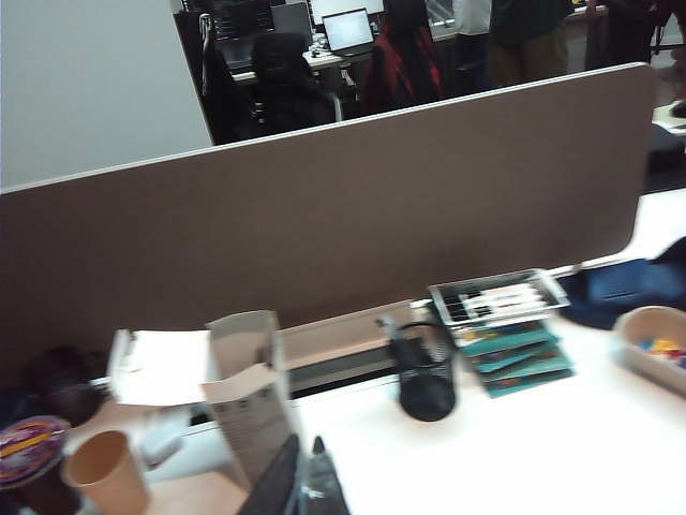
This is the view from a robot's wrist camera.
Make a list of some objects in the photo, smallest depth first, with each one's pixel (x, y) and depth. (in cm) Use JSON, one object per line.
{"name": "white paper", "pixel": [152, 368], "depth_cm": 53.8}
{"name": "brown paper cup", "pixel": [103, 468], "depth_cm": 58.9}
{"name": "black mesh pen holder", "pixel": [423, 356], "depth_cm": 62.9}
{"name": "teal packet", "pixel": [504, 386], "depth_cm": 67.8}
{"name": "teal packet", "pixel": [489, 363], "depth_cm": 68.5}
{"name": "teal packet", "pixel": [550, 357], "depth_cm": 69.4}
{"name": "beige bowl", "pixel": [636, 326], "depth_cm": 70.0}
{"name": "teal packet", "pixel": [479, 341], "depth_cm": 70.1}
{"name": "clear plastic tray", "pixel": [528, 294], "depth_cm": 73.2}
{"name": "black office chair", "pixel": [288, 93], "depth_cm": 169.5}
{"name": "laptop", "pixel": [348, 33], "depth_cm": 461.1}

